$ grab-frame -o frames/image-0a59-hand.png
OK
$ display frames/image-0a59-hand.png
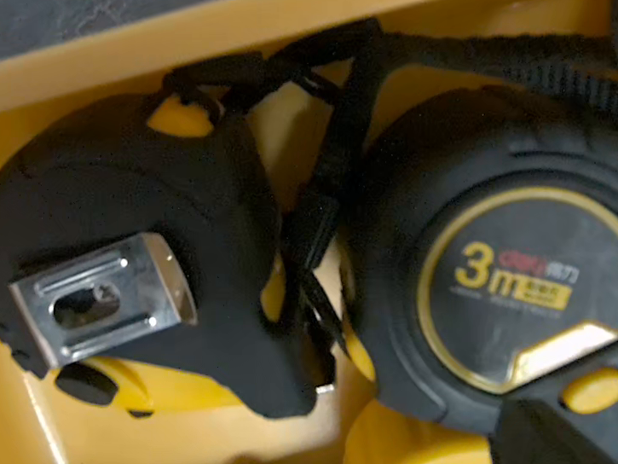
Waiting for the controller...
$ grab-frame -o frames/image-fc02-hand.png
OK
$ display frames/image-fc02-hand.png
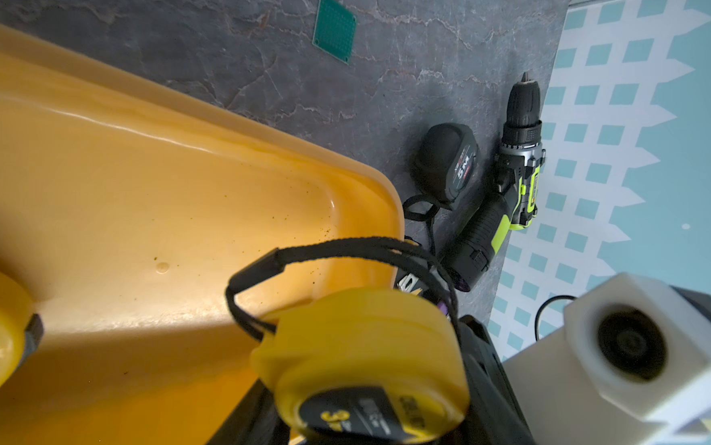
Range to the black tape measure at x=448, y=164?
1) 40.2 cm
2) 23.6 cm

2

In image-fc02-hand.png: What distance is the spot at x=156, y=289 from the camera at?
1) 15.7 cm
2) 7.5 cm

1

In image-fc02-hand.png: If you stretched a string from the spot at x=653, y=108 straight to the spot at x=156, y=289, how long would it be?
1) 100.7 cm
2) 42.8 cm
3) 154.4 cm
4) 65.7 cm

4

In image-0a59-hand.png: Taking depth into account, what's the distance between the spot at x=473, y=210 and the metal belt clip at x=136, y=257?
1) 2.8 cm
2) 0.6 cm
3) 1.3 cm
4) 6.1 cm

4

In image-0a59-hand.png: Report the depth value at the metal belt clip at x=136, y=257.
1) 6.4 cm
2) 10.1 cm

2

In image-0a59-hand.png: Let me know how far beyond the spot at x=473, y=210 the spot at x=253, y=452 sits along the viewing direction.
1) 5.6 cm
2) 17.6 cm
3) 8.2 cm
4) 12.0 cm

1

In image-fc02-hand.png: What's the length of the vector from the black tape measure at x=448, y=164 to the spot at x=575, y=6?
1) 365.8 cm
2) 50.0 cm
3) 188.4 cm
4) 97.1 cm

2

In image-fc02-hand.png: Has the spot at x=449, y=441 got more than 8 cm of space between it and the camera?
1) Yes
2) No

2

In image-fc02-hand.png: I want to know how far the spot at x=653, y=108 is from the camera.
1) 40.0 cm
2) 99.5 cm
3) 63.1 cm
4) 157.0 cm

1

